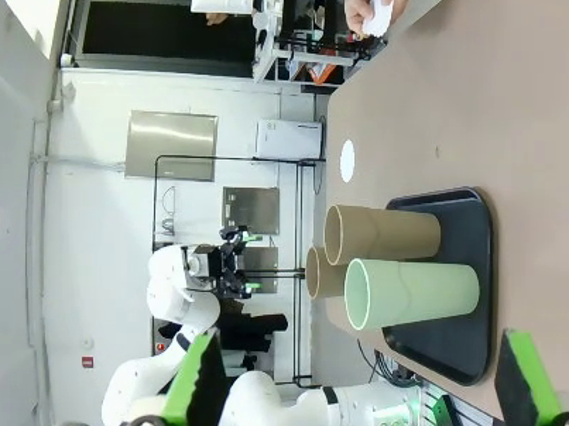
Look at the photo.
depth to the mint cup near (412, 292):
0.6 m
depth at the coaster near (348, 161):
1.1 m
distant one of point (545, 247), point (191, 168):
Point (191, 168)
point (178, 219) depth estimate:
4.5 m
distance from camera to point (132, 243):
4.5 m
